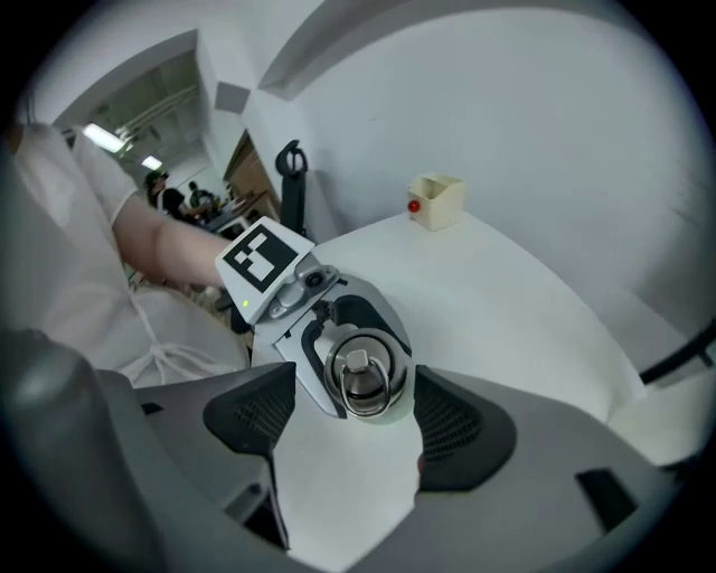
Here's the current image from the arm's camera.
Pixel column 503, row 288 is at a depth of 24.7cm.
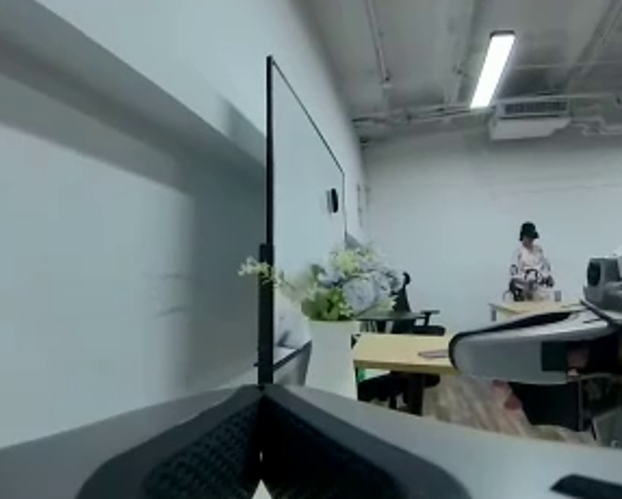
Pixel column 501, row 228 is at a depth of 454.2cm.
